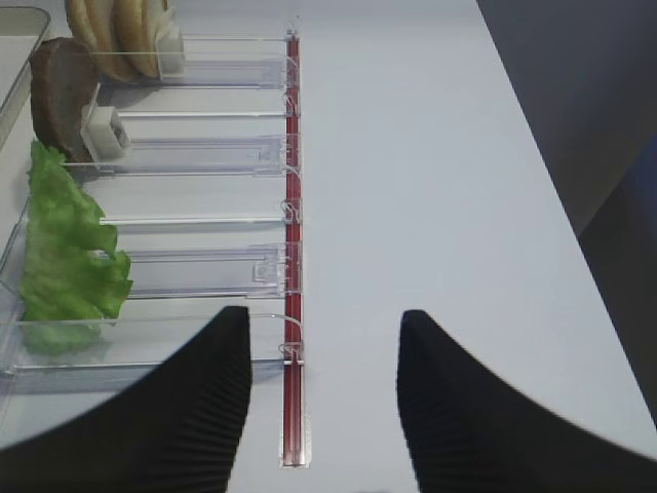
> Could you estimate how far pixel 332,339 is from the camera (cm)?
30.9 cm
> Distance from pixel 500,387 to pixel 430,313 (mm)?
244 mm
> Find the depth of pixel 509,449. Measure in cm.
6.2 cm
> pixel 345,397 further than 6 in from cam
yes
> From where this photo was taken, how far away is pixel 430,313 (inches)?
12.7 in
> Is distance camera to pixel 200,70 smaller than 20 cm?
no
